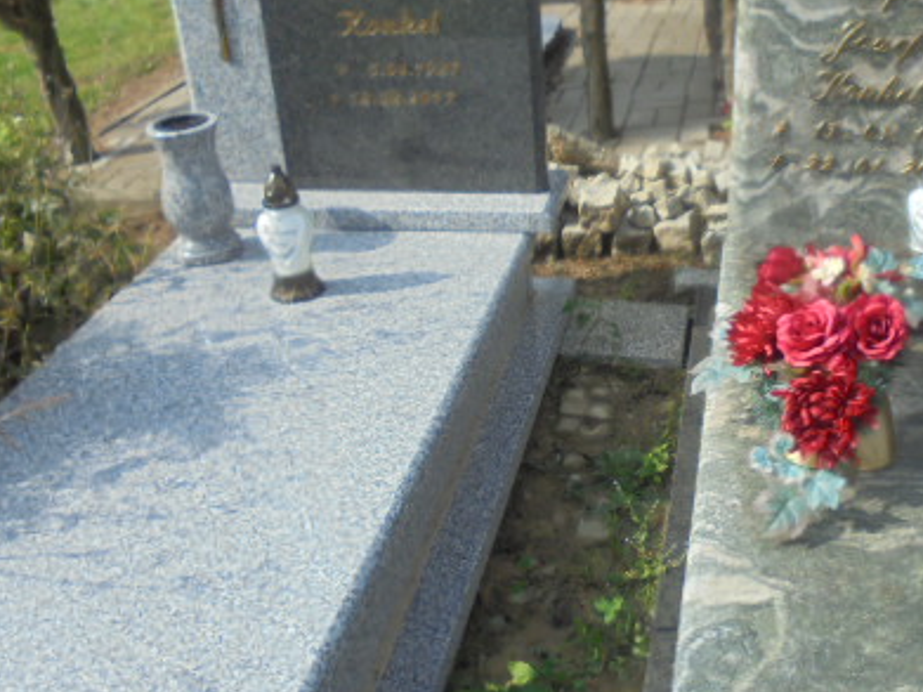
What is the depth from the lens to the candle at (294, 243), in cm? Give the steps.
Edges: (273, 166), (298, 302)
True size across the line of sight ≈ 28.6 cm
Size in the image = sqrt((298 - 273)^2 + (302 - 166)^2) = 138 px
Focal length ≈ 1130 px
Depth = focal length * true size / size in the image = 1130 * 28.6 / 138 = 234.2 cm
